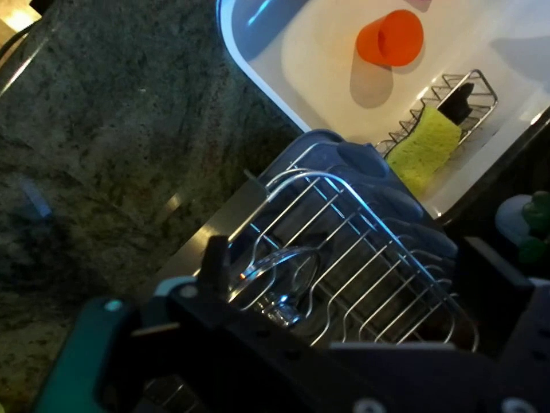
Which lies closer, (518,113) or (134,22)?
(134,22)

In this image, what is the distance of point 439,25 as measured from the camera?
0.699 m

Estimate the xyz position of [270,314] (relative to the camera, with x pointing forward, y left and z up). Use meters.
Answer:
(0.401, 0.004, -0.103)

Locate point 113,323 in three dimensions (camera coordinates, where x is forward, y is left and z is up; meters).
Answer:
(0.100, 0.039, -0.028)

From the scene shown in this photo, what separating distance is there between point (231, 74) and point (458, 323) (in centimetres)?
38.6

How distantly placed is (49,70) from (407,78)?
547 mm

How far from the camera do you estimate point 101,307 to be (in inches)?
4.12

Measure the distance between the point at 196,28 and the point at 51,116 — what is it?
16.2 cm

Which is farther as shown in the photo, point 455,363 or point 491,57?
point 491,57

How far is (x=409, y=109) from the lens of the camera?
721 mm

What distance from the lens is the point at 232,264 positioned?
0.458 metres

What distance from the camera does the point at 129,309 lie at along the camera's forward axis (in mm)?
106

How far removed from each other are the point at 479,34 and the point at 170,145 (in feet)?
1.874

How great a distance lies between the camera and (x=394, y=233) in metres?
0.399

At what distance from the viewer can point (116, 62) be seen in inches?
15.49

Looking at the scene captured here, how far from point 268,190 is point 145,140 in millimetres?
150

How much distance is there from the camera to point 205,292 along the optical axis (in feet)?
0.380

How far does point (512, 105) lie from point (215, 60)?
43.1cm

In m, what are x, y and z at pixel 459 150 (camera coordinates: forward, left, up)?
(0.614, -0.265, 0.080)

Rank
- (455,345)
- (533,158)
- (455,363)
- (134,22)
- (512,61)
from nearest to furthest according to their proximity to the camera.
(455,363) < (134,22) < (455,345) < (533,158) < (512,61)

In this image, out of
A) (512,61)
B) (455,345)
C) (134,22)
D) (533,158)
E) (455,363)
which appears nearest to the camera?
(455,363)

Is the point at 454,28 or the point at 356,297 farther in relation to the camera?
the point at 454,28

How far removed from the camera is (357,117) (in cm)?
70.6
